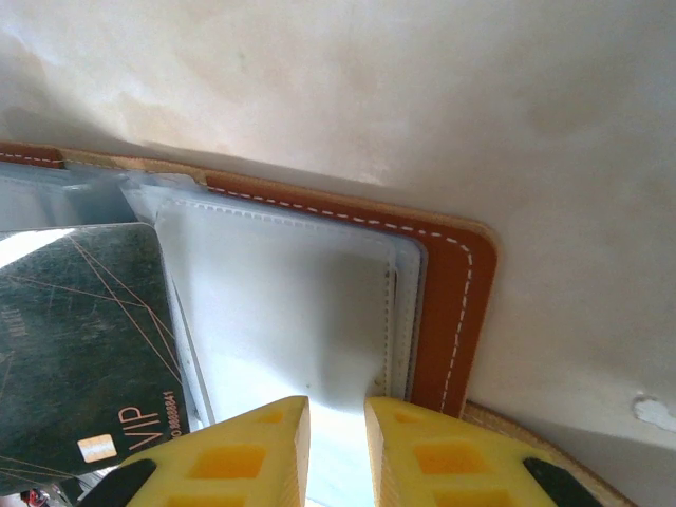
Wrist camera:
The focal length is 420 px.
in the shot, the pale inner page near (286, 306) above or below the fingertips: above
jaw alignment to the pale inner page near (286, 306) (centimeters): left: 1.1 / up: 2.5
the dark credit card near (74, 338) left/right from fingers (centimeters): left: 6.7
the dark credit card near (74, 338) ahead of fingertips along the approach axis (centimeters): 1.6
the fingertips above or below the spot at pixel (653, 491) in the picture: above
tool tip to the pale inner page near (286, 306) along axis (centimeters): 0.6
